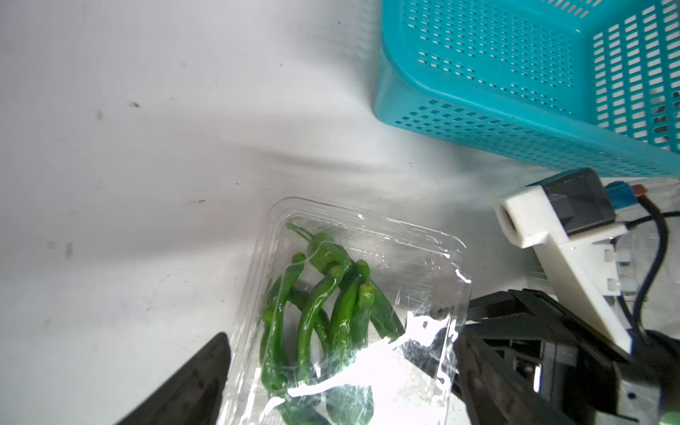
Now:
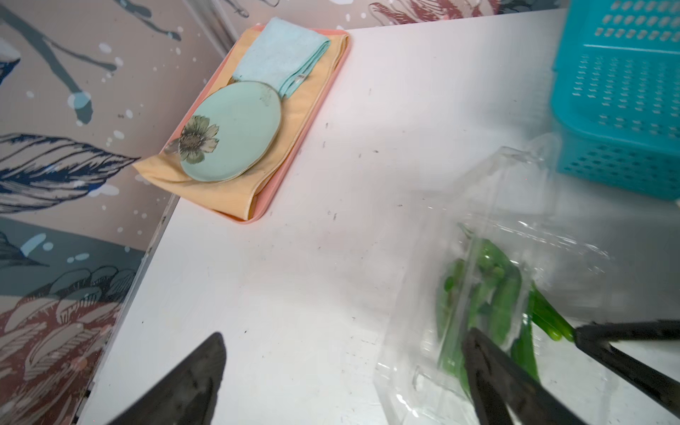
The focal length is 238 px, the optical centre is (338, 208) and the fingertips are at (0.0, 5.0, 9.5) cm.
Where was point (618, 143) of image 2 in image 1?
[451, 100]
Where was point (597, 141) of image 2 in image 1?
[430, 95]
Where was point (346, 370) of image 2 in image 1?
out of view
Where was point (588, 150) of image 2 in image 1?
[420, 104]
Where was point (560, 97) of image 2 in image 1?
[393, 27]
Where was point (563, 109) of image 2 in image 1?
[396, 46]
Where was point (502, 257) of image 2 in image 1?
[342, 256]
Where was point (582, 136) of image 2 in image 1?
[416, 88]
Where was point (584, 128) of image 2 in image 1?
[419, 78]
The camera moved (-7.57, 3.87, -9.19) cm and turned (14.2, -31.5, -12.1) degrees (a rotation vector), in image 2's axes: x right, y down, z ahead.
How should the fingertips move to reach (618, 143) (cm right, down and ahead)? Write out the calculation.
Same point in image 1: (451, 100)
Lens distortion: small
With the camera's turn undone = (451, 100) rotated by (-14.2, 31.5, 12.1) degrees = (706, 178)
Shift in x = 706 - 618 = 88 px
Pixels from centre = 706 - 338 = 368 px
Depth = (focal length · move right - pixels from centre · move ahead) / shift = (238 · (-7.57) - 368 · (-9.19)) / 88 = (-1801.66 - (-3381.92)) / 88 = 1580.26 / 88 = 18.0 cm
Right of the camera ≈ 21.3 cm
Down from the camera ≈ -4.6 cm
Offset = (right, down, depth) - fingertips = (21.3, -4.6, 18.0) - (0.0, 5.0, 9.5) = (21.3, -9.6, 8.5) cm
Between the fingers? no
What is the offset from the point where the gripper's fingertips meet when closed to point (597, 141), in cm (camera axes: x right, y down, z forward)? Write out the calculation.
Same point in image 1: (430, 95)
Lens distortion: small
With the camera's turn undone = (430, 95) rotated by (-14.2, 31.5, 12.1) degrees = (656, 170)
Shift in x = 656 - 597 = 59 px
Pixels from centre = 656 - 338 = 318 px
Depth = (focal length · move right - pixels from centre · move ahead) / shift = (238 · (-7.57) - 318 · (-9.19)) / 59 = (-1801.66 - (-2922.42)) / 59 = 1120.76 / 59 = 19.0 cm
Right of the camera ≈ 20.8 cm
Down from the camera ≈ -5.1 cm
Offset = (right, down, depth) - fingertips = (20.8, -5.1, 19.0) - (0.0, 5.0, 9.5) = (20.8, -10.1, 9.5) cm
Between the fingers? no
